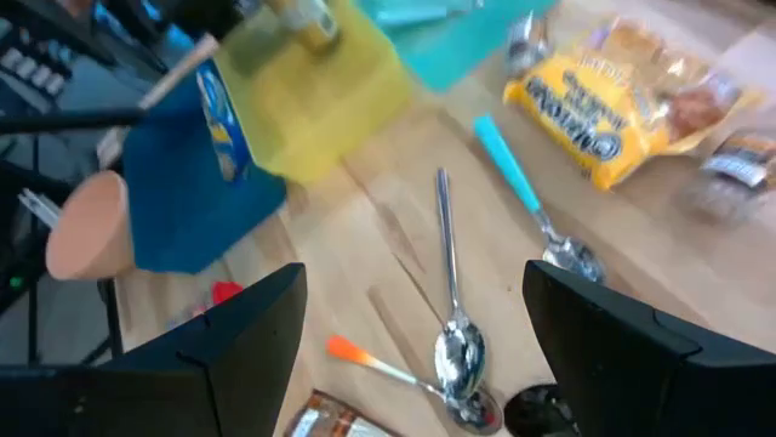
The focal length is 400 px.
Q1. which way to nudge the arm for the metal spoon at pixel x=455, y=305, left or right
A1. right

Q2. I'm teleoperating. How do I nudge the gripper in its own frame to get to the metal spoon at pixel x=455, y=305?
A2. 4.7 cm to the right, 13.1 cm down, 18.7 cm forward

